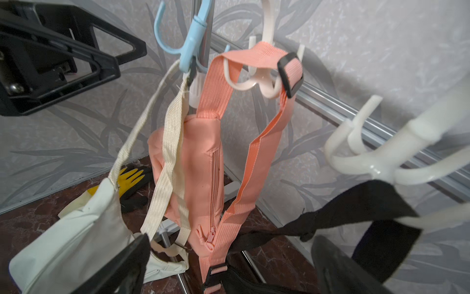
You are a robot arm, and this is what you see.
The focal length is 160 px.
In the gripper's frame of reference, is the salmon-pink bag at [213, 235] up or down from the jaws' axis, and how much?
It's 0.171 m down.
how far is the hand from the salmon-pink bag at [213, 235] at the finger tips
Estimated at 0.220 m.
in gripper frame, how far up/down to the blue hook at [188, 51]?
Go 0.094 m up.
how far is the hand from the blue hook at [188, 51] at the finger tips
Estimated at 0.153 m.
